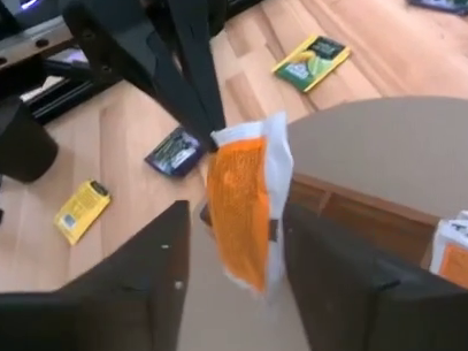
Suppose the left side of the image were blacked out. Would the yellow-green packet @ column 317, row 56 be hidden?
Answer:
no
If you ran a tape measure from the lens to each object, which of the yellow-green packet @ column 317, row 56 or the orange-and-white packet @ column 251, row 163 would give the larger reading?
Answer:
the yellow-green packet
